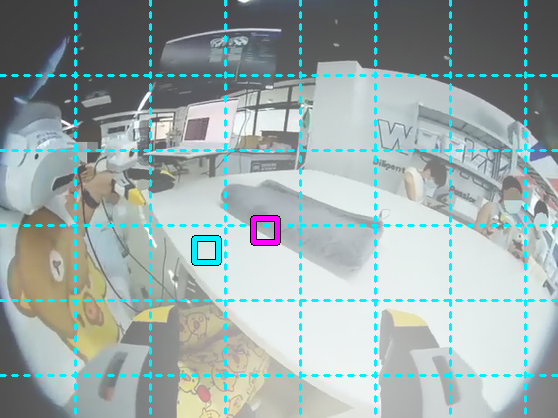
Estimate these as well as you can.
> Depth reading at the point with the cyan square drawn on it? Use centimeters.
Depth: 29.1 centimetres.
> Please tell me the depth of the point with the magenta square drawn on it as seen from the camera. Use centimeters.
Approximately 36.8 centimetres.
